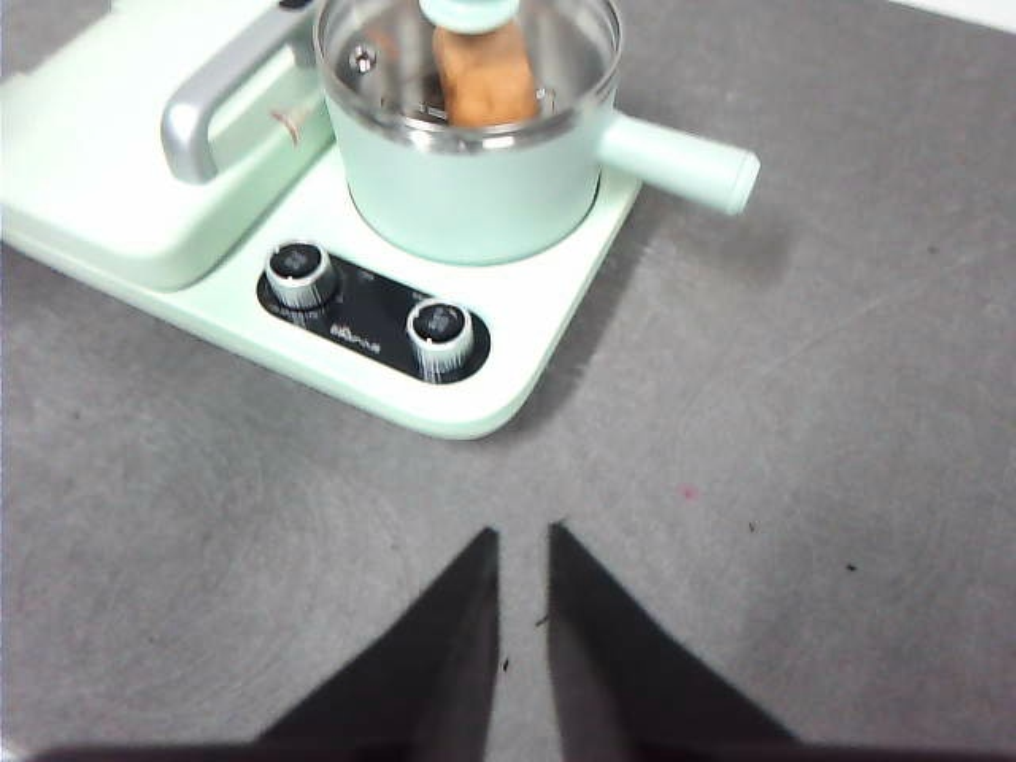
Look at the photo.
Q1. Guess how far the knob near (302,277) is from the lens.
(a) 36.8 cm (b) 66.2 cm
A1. (a) 36.8 cm

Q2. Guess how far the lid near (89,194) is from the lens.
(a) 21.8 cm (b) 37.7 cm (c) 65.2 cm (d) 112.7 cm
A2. (b) 37.7 cm

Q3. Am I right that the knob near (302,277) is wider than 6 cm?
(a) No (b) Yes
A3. (a) No

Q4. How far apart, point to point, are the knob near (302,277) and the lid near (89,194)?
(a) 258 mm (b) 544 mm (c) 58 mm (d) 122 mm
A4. (d) 122 mm

